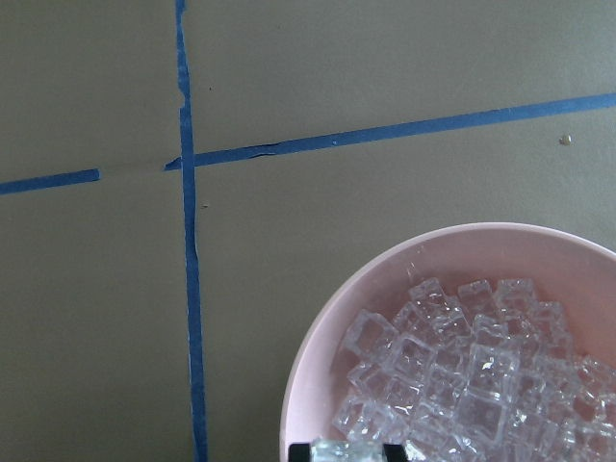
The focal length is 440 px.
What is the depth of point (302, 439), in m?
0.226
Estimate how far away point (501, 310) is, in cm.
26.4
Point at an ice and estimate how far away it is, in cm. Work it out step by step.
Pixel: (371, 336)
Opposite edges: (358, 355), (384, 317)
Span in the image = √((384 - 358)² + (355 - 317)²) = 46 px
Actual span ≈ 2.8 cm
Distance = focal length · actual span / span in the image = 440 · 2.8 / 46 = 26.8 cm
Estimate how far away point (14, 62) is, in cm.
38.1
